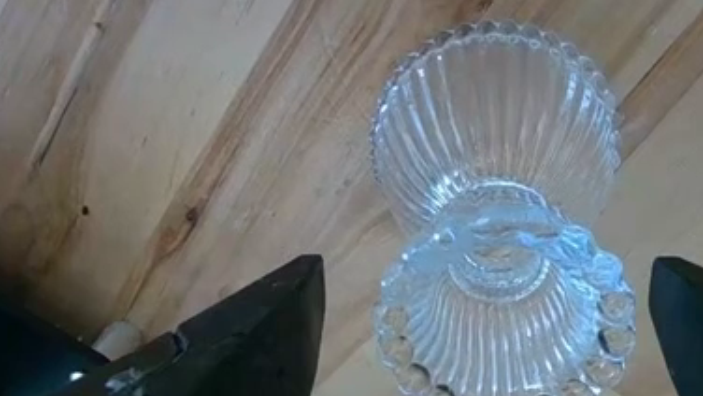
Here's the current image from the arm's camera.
> Point [559, 311] vs point [6, 45], which is nearer the lens?
point [559, 311]
> Report the depth value at point [354, 357].
about 20.9 cm
> How far is point [47, 49] from me, looking through this camera?
about 18.6 cm
> Range to point [612, 281]?
about 8.7 cm
> Camera distance of point [341, 107]?
about 17.4 cm
> Check whether the distance from the camera to point [51, 301] exceeds 30 cm. Answer yes or no.
no
